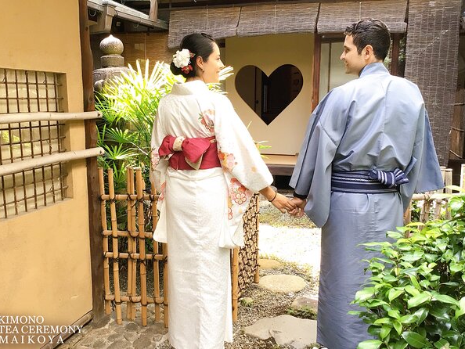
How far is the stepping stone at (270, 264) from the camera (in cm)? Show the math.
Edges: (258, 264), (281, 264)
Physical span ≈ 30.1 cm
Span in pixels = 281 − 258 = 23 px
Focal length ≈ 430 px
Depth = focal length × physical span ÷ span in pixels = 430 × 30.1 ÷ 23 = 562.7 cm
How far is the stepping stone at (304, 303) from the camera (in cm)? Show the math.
Edges: (291, 303), (317, 308)
Physical span ≈ 27.5 cm
Span in pixels = √((317 − 291)² + (308 − 303)²) = 26 px
Depth = focal length × physical span ÷ span in pixels = 430 × 27.5 ÷ 26 = 454.8 cm
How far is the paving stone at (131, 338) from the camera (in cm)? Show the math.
Edges: (124, 332), (135, 341)
Physical span ≈ 12.3 cm
Span in pixels = √((135 − 124)² + (341 − 332)²) = 14 px
Depth = focal length × physical span ÷ span in pixels = 430 × 12.3 ÷ 14 = 377.8 cm
